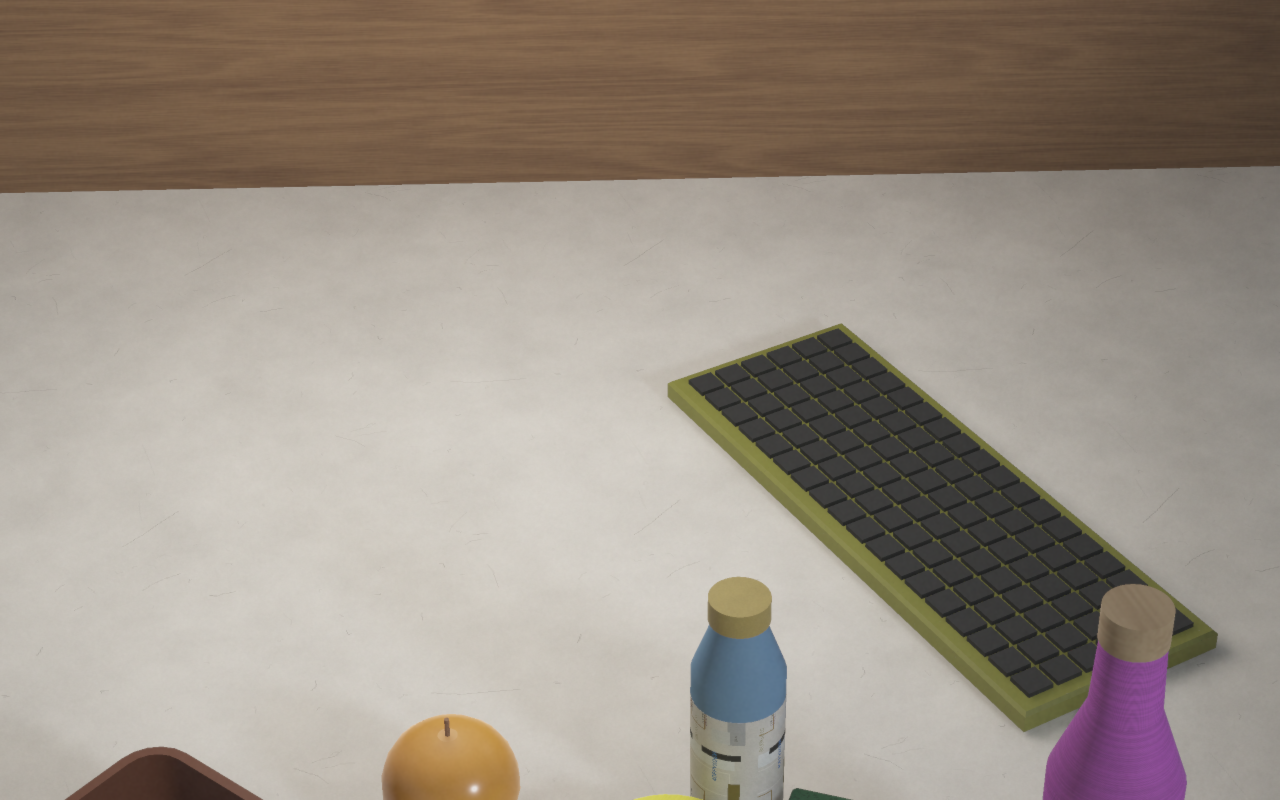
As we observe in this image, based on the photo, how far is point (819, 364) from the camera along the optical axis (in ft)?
5.166

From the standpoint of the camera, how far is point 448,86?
1753 mm

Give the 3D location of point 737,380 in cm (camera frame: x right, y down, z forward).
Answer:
(6.0, -1.2, 156.2)

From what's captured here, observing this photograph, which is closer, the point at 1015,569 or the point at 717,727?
the point at 717,727

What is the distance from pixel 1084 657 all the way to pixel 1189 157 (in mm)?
571

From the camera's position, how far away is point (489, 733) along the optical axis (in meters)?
1.240

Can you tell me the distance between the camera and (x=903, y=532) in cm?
143.5

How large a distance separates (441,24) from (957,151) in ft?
1.225

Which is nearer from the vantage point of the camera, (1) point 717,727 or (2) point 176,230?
(1) point 717,727

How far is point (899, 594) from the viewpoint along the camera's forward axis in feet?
4.576

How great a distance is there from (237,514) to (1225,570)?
0.567 meters

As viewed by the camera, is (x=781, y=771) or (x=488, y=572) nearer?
(x=781, y=771)

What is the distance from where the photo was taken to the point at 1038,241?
5.659ft

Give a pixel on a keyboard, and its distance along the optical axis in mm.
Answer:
(926, 516), 1449 mm

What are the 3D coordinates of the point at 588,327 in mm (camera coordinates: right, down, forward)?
(-33, -47, 1643)

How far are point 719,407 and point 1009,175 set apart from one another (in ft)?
1.229

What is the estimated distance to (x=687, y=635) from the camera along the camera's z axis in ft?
4.558

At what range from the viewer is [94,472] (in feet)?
4.980
